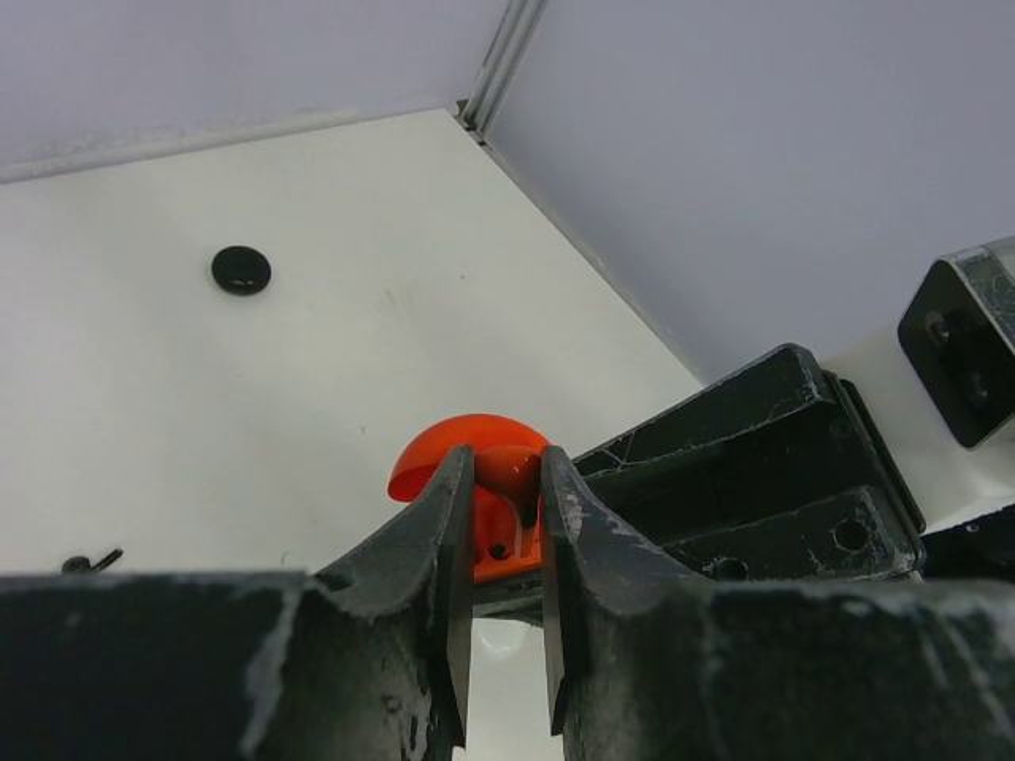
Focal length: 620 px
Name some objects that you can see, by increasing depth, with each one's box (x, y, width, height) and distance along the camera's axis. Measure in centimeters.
1. small black screw: [62, 549, 62, 25]; 38.3 cm
2. black round disc: [211, 246, 60, 49]; 53.7 cm

